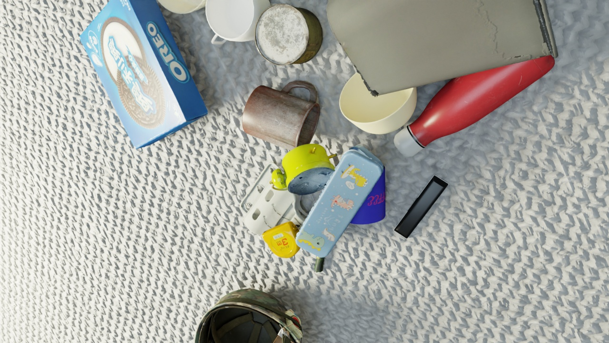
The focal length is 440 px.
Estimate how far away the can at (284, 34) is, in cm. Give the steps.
Endpoints: (254, 34), (322, 34)
True size ≈ 10.8 cm
Size in the image = 322 − 254 = 68 px
Depth = focal length × true size / size in the image = 440 × 10.8 / 68 = 69.9 cm
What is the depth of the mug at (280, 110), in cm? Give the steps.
Endpoints: (242, 115), (319, 115)
True size ≈ 13.0 cm
Size in the image = 319 − 242 = 77 px
Depth = focal length × true size / size in the image = 440 × 13.0 / 77 = 74.3 cm
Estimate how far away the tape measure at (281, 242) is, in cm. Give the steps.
Endpoints: (265, 242), (297, 227)
True size ≈ 6.3 cm
Size in the image = √((297 − 265)² + (242 − 227)²) = 35 px
Depth = focal length × true size / size in the image = 440 × 6.3 / 35 = 79.2 cm
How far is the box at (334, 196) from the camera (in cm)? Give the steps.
Endpoints: (369, 151), (306, 251)
True size ≈ 18.4 cm
Size in the image = √((369 − 306)² + (251 − 151)²) = 118 px
Depth = focal length × true size / size in the image = 440 × 18.4 / 118 = 68.6 cm
